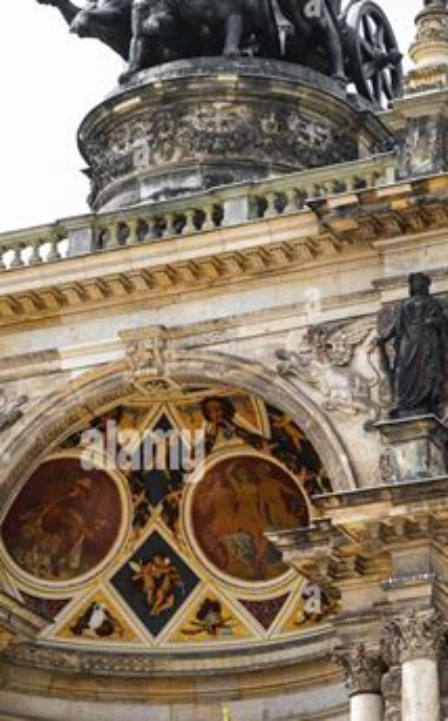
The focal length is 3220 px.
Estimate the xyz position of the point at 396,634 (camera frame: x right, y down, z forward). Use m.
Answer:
(1.55, 2.45, 28.81)

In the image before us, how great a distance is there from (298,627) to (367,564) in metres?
3.25

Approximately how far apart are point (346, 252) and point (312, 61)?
541cm

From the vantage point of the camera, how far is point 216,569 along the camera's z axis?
32.9 meters

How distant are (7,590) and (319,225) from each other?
16.3 feet

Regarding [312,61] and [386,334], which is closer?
[386,334]

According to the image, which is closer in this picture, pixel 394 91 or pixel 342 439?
pixel 342 439

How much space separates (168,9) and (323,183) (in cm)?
453

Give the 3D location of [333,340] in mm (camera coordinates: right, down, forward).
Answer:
(1043, -188, 30638)

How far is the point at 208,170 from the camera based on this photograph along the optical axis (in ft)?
113

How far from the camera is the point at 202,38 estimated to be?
35291 millimetres

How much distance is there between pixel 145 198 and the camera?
3467cm

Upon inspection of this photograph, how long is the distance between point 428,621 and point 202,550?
480cm

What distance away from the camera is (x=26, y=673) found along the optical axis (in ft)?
107

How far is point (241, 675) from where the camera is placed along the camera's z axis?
107 feet

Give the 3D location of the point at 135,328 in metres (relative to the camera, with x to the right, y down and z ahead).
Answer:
(-0.87, -0.32, 31.67)

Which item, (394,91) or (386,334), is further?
(394,91)

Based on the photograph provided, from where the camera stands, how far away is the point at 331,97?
35.1m

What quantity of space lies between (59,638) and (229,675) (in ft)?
5.83

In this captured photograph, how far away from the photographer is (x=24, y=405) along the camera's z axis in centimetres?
3191

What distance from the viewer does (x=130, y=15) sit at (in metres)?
35.7
